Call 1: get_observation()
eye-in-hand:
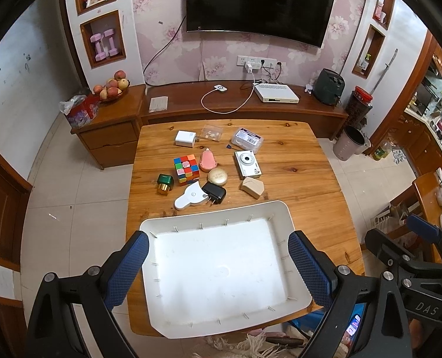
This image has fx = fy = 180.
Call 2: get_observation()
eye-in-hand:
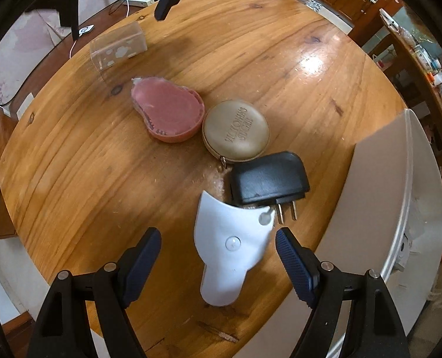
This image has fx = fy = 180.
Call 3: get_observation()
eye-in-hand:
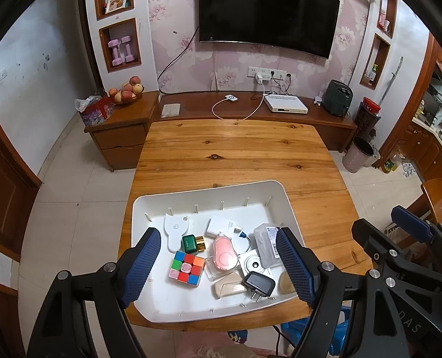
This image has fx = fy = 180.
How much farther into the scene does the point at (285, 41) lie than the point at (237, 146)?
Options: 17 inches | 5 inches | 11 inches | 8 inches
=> 17 inches
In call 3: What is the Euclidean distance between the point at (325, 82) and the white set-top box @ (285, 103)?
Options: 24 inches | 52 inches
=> 24 inches
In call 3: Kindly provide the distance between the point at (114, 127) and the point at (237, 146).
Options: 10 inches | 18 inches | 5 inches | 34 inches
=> 34 inches
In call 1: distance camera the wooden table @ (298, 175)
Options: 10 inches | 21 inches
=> 21 inches
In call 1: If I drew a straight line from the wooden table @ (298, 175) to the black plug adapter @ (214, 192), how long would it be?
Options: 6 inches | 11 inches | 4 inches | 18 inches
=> 11 inches
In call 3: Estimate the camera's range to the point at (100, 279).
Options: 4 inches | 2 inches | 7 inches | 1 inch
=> 2 inches
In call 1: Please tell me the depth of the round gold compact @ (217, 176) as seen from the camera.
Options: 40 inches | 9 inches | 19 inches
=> 19 inches
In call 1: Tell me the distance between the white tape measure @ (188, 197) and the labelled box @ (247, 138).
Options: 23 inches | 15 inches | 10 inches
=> 10 inches
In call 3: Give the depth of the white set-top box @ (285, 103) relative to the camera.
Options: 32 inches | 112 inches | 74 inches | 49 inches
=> 49 inches
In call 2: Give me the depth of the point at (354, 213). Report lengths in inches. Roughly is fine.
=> 5 inches.
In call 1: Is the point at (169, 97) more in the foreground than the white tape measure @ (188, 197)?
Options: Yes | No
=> No
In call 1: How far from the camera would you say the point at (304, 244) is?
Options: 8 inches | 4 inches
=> 4 inches
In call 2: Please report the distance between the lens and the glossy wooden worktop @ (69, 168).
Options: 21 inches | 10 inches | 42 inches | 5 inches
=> 5 inches
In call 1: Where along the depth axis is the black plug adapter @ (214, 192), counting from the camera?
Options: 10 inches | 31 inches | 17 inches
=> 17 inches
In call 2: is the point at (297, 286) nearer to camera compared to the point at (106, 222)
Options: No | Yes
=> Yes
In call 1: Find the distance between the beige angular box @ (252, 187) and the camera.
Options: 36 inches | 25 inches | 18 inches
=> 18 inches
